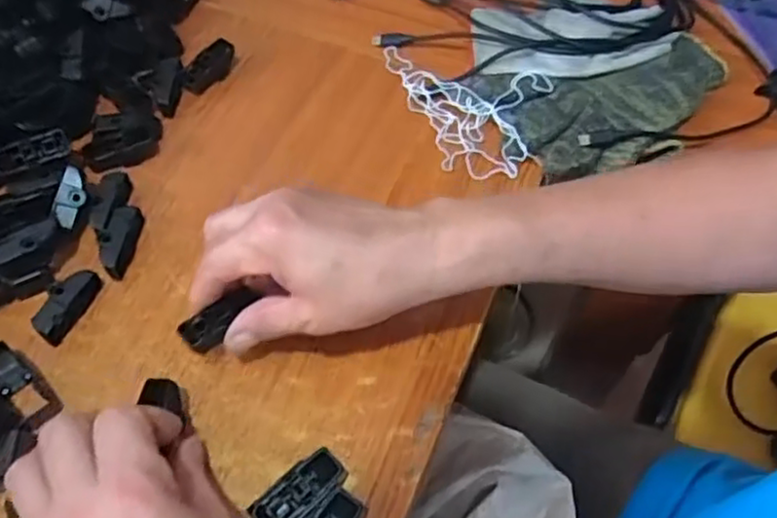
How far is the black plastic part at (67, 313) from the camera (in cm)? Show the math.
Edges: (93, 271), (40, 336)
True size ≈ 5.0 cm
Size in pixels = √((93 − 40)² + (336 − 271)²) = 84 px
Focal length ≈ 690 px
Depth = focal length × true size ÷ size in pixels = 690 × 5.0 ÷ 84 = 41.1 cm
